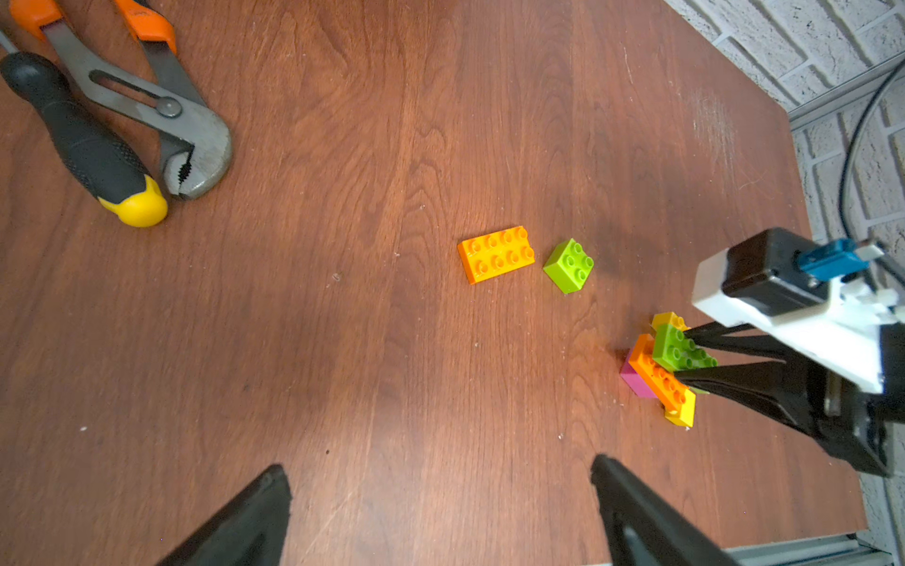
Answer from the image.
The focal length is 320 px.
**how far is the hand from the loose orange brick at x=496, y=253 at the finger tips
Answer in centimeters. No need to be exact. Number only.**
19

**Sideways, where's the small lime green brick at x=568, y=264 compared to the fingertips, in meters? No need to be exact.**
0.11 to the right

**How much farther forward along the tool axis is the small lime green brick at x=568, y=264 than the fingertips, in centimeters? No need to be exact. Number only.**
19

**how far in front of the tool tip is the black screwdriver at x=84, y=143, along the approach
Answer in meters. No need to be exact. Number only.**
0.10

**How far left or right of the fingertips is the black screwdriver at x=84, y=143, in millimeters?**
172 to the left

